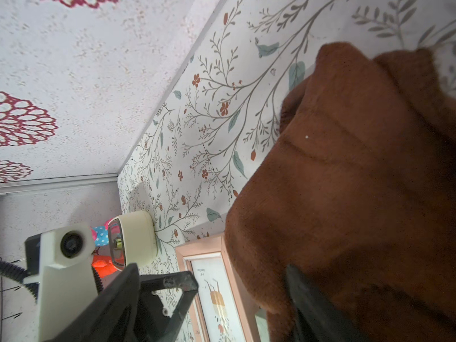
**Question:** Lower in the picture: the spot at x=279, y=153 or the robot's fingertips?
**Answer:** the robot's fingertips

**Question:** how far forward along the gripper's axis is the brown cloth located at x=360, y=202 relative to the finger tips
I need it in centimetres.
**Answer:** 2.2 cm

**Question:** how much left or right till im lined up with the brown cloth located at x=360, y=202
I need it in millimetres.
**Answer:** 79 mm right

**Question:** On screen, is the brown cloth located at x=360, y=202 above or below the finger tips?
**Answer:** above

